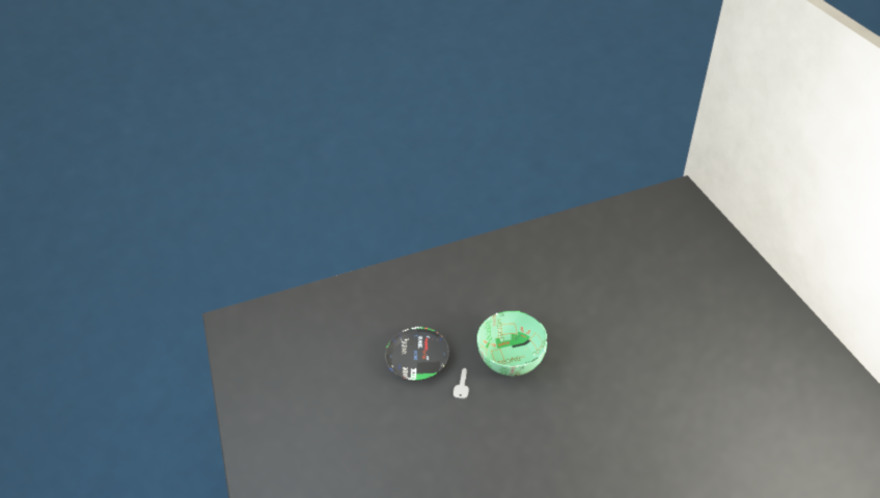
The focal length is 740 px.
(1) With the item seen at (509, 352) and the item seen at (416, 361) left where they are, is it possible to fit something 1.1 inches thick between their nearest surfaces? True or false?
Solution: True.
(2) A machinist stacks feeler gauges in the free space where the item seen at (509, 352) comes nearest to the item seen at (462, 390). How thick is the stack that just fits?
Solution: Approximately 1.4 inches.
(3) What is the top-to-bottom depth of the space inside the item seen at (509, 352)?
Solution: Approximately 1.9 inches.
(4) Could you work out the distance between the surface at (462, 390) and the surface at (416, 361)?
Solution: Approximately 3.7 inches.
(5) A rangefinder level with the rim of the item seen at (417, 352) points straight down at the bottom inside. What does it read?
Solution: Approximately 0.5 inches.
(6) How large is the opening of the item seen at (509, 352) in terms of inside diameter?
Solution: Approximately 4.2 inches.
